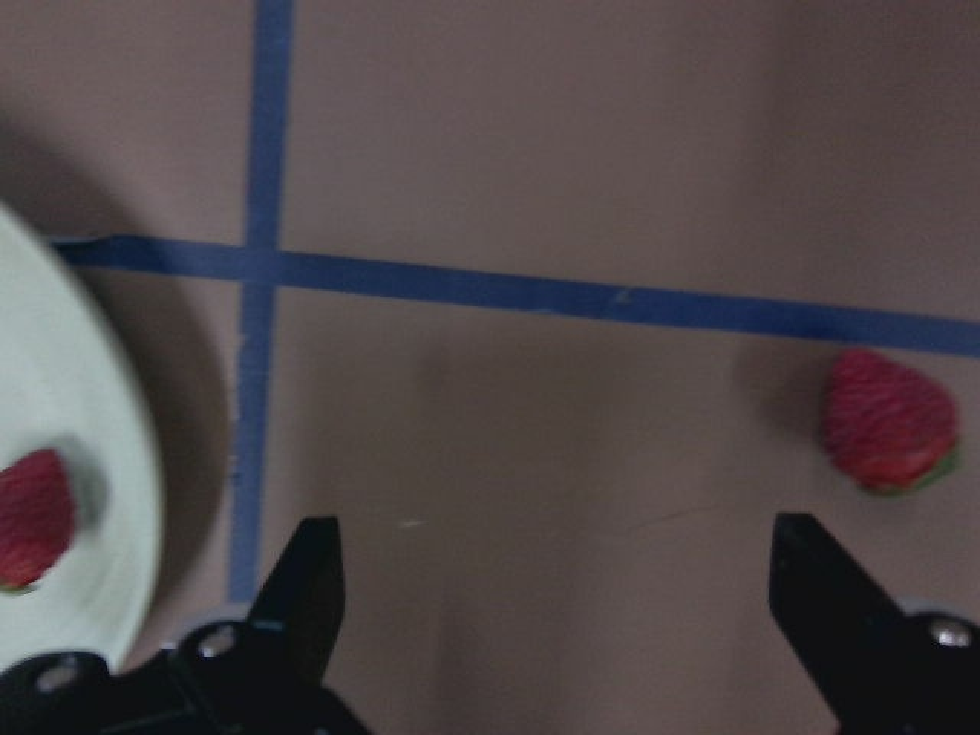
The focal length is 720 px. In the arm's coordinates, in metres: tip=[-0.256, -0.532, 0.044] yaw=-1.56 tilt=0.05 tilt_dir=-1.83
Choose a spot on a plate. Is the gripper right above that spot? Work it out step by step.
Plate: at (69, 389)
Where the gripper would land: (538, 467)
Offset right in the picture ≈ -0.127 m
Offset up in the picture ≈ 0.025 m
Picture right, in the arm's axes = (cos(yaw), sin(yaw)) = (cos(-1.56), sin(-1.56)) = (0.011, -1.000)
Picture up, in the arm's axes = (-sin(yaw), cos(yaw)) = (1.000, 0.011)
Move = offset right × picture right + offset up × picture up = -0.127 × (0.011, -1.000) + 0.025 × (1.000, 0.011) = (0.024, 0.127) m
Goal = tip + move = (-0.256, -0.532) + (0.024, 0.127) = (-0.232, -0.405) m
Length of the move = √(0.024² + 0.127²) = 0.129 m
Lined up (within 0.02 m)? 0.129 ≥ 0.02, so no
